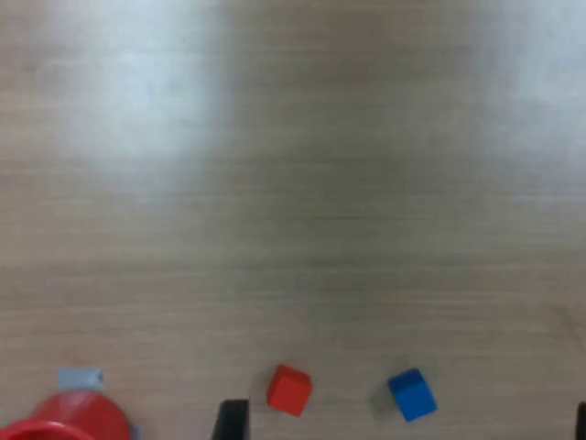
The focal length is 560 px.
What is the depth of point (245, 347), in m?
0.433
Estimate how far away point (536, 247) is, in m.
0.441
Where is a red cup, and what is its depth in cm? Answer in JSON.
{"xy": [71, 414], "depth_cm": 37.4}
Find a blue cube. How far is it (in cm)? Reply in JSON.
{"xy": [409, 389], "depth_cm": 41.9}
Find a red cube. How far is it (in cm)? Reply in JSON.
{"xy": [289, 390], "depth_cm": 41.0}
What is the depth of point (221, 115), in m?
0.417
